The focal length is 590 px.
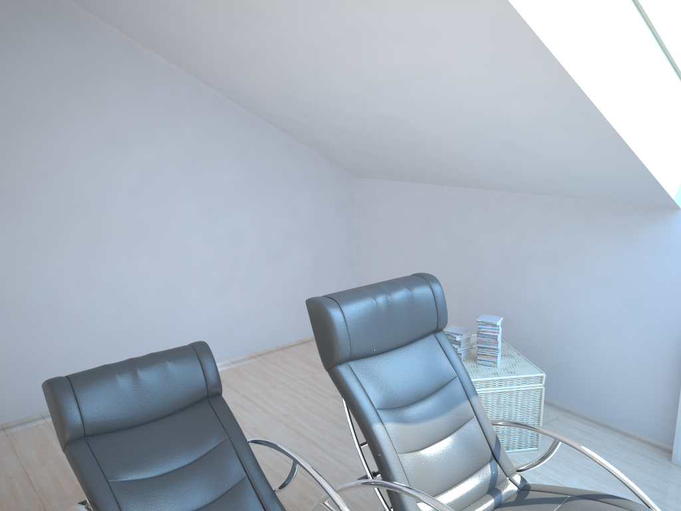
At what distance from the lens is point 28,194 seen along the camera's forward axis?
3851 millimetres

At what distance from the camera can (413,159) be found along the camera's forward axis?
14.4 ft

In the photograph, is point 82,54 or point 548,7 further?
point 82,54

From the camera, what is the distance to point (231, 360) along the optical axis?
506 centimetres

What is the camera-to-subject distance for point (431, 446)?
103 inches

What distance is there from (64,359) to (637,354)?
385cm

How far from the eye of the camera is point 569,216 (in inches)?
155

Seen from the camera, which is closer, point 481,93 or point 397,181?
point 481,93

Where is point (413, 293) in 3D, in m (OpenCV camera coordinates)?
(0.35, 0.18, 2.83)

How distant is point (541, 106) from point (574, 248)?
4.74ft

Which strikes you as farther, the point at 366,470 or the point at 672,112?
the point at 672,112

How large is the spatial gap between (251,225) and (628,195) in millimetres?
2857

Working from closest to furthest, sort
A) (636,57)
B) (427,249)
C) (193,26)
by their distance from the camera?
(636,57), (193,26), (427,249)

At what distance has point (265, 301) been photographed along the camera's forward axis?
5.18 m

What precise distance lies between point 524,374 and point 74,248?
310cm

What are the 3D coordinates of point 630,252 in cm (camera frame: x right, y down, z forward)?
(180, -2, 366)

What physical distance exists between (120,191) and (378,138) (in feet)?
6.18

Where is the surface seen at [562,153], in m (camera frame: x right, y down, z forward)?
(1.23, -0.56, 3.26)

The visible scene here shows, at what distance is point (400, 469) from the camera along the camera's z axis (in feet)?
7.94

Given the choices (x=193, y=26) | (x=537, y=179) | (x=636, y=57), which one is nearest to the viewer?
(x=636, y=57)

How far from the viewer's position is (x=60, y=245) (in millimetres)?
4027

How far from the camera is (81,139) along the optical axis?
400cm

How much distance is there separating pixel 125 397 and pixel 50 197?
6.42 ft
